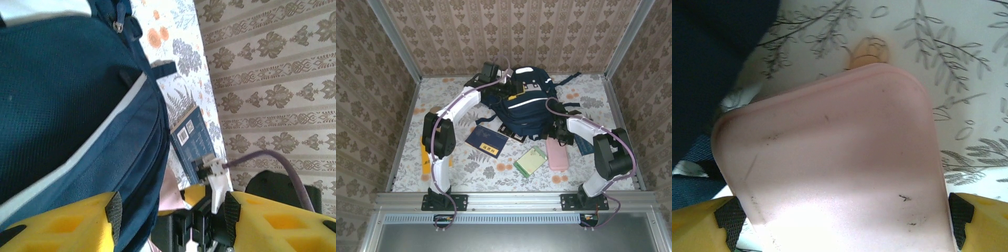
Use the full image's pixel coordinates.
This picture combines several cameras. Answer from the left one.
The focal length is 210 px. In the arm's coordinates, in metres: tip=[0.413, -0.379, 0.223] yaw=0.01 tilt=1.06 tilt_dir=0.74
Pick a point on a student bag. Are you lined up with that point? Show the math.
Student bag: at (63, 105)
Where the gripper would land, going straight down: (64, 186)
Gap right in the image ~ 0.005 m
Gap up in the image ~ 0.070 m
Image right, in the arm's axes = (cos(yaw), sin(yaw)) = (cos(0.01), sin(0.01)) = (1.000, 0.010)
Image up, in the arm's axes = (-sin(yaw), cos(yaw)) = (-0.010, 1.000)
Move = gap right * image right + gap up * image up = 0.005 * (1.000, 0.010) + 0.070 * (-0.010, 1.000) = (0.004, 0.070) m
Target = tip + move = (0.413, -0.379) + (0.004, 0.070) = (0.417, -0.309) m
Distance to move = sqrt(0.004**2 + 0.070**2) = 0.070 m
Lined up (within 0.02 m)? 0.070 >= 0.02, so no
